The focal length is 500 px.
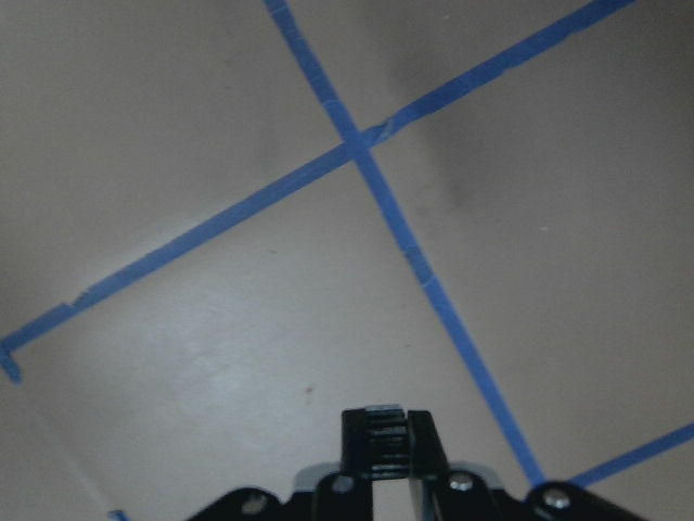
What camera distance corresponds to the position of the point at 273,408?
0.994 feet

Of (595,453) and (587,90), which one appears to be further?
(595,453)

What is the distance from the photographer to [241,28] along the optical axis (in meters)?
0.257

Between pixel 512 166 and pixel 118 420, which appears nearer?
pixel 512 166

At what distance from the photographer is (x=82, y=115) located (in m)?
0.268

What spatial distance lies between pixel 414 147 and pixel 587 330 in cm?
14.5

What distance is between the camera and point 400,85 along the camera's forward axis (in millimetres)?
262

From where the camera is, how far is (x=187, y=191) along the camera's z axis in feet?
0.905

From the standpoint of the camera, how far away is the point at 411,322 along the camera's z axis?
289 mm

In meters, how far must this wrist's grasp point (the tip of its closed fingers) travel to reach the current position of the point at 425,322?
0.135

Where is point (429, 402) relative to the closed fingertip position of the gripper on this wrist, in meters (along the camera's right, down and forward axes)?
(0.035, 0.027, 0.140)

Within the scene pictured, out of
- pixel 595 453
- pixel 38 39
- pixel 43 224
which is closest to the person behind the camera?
pixel 38 39

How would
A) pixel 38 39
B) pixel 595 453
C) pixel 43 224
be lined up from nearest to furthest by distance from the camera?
pixel 38 39
pixel 43 224
pixel 595 453

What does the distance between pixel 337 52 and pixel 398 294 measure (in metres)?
0.134

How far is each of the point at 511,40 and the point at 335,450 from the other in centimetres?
25.3

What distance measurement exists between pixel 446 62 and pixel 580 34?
69mm

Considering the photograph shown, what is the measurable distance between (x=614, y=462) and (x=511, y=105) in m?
0.224

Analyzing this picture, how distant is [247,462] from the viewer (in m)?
0.311

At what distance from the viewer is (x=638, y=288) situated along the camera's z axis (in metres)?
0.282

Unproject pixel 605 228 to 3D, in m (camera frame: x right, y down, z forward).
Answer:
(0.139, -0.016, 0.275)

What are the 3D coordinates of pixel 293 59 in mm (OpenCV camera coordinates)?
(-31, -103, 260)

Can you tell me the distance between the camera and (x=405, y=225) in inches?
10.92

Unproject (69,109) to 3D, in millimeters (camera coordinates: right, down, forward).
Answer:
(-152, -79, 267)

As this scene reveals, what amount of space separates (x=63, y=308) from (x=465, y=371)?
23.8 centimetres

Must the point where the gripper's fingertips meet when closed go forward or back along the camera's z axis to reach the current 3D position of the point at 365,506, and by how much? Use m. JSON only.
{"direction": "back", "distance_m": 0.054}

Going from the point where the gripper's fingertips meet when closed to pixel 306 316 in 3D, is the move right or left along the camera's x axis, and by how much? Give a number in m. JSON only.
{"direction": "left", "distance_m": 0.038}

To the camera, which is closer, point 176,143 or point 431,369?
point 176,143
